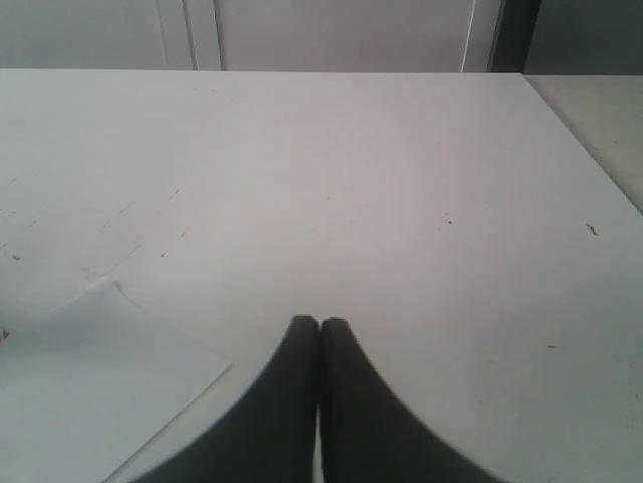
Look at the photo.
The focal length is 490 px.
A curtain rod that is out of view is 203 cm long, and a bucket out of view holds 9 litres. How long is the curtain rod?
203 cm
Compute the x-y correction (tool frame, no approach) needed to point the gripper at the white paper at x=90, y=387. Answer in centimeters. Roughly is fine.
13cm to the left / 12cm down.
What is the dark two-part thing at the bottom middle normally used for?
Gripping and picking things up
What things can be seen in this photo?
White tabletop, pale flat sheet, dark gripper jaws, grey panels, small dark marks
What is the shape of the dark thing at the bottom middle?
It is wide at the bottom and narrows toward the top, roughly like a triangle.
